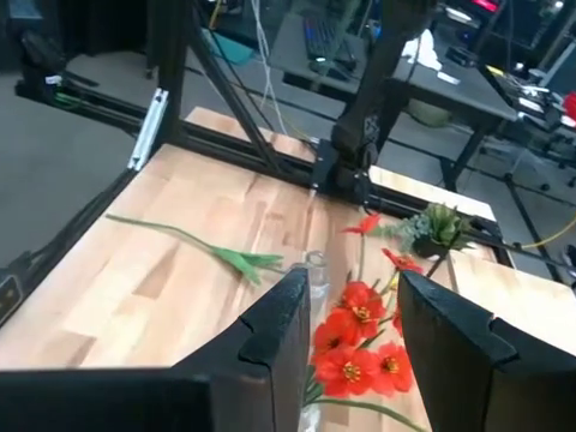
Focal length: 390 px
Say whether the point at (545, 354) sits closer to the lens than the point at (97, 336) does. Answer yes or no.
Yes.

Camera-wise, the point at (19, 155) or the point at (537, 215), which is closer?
The point at (19, 155).

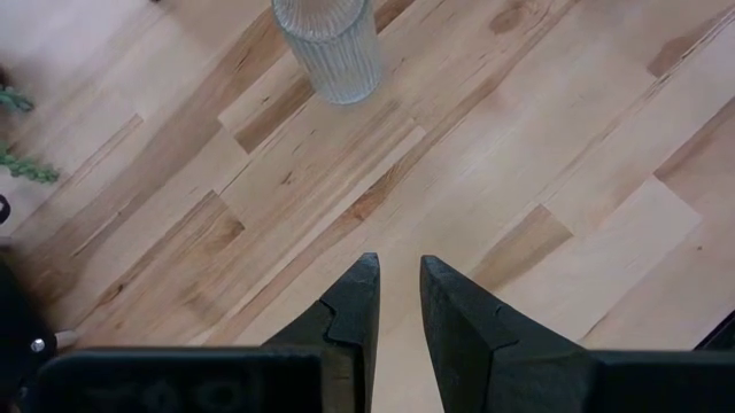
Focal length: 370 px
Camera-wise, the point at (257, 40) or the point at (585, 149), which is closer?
The point at (585, 149).

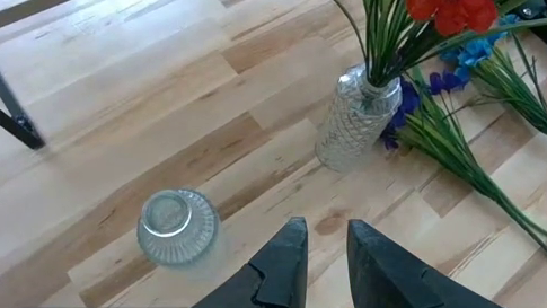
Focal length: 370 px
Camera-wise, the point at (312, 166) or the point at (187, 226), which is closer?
The point at (187, 226).

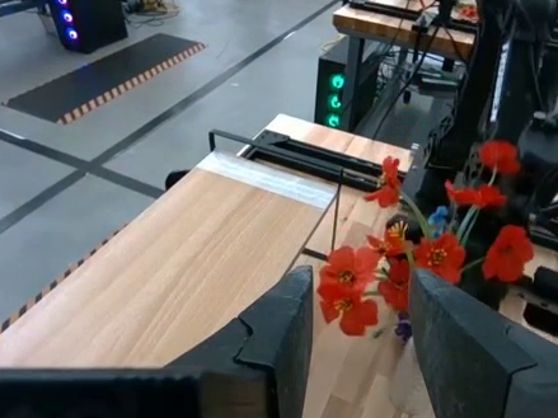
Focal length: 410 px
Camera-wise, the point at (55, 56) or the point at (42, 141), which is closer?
The point at (42, 141).

